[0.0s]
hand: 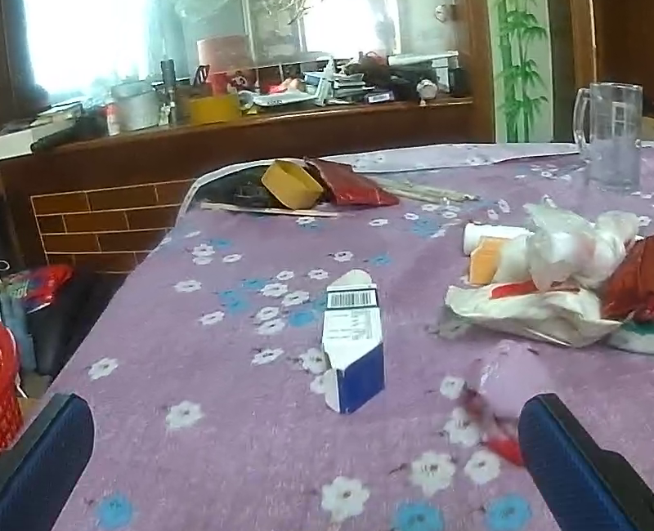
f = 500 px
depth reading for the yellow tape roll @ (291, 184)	61.2 cm
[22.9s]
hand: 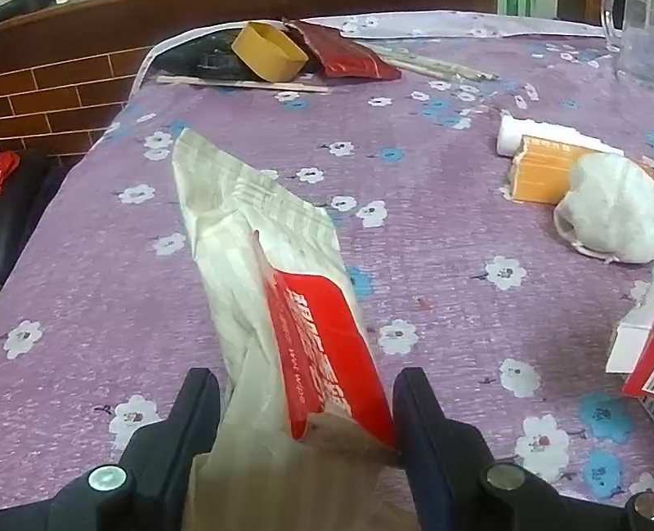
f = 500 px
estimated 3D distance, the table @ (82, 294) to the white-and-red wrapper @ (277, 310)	18.1 cm
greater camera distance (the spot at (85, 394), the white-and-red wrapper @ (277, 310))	the spot at (85, 394)
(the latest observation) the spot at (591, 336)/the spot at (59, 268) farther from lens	the spot at (59, 268)
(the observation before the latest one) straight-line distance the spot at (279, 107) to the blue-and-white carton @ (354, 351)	86.1 cm
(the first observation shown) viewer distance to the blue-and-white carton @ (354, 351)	27.4 cm
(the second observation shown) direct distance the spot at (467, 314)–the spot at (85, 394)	17.6 cm
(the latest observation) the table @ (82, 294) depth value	24.7 cm
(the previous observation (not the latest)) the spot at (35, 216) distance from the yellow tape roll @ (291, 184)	88.5 cm
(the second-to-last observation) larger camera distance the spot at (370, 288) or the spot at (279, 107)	the spot at (279, 107)
